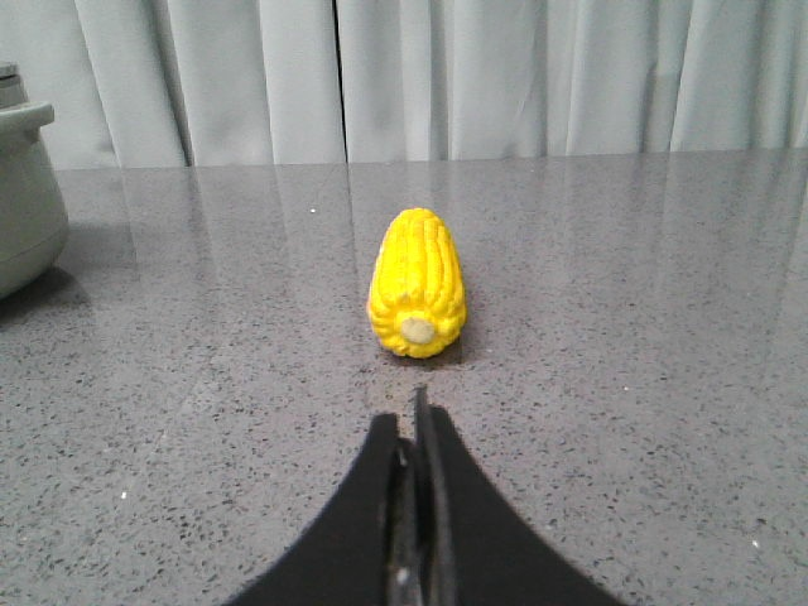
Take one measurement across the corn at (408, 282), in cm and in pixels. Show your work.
Physical size ≈ 4.9 cm
Edges: (371, 282), (463, 282)
Size in the image = 463 - 371 = 92 px
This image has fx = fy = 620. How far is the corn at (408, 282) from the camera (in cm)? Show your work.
Distance = focal length * physical size / size in the image = 620 * 4.9 / 92 = 33.0 cm
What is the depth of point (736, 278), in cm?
40.5
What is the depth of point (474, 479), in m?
0.087
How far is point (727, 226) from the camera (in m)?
0.498
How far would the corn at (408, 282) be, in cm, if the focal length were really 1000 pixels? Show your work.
Distance = focal length * physical size / size in the image = 1000 * 4.9 / 92 = 53.3 cm
